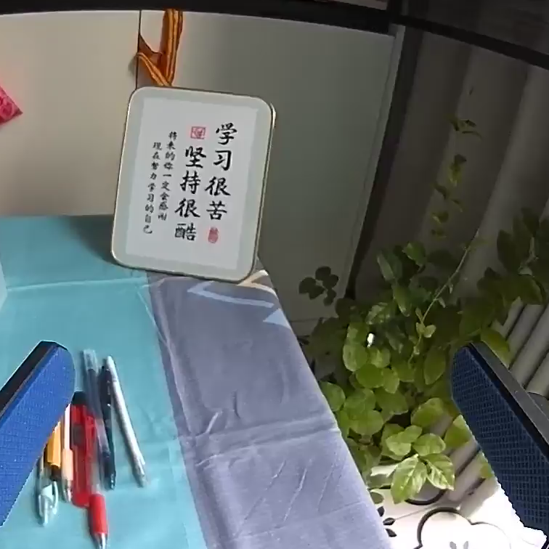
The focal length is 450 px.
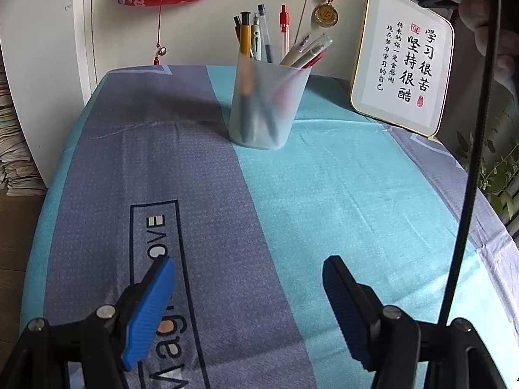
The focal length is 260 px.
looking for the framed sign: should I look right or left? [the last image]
Right
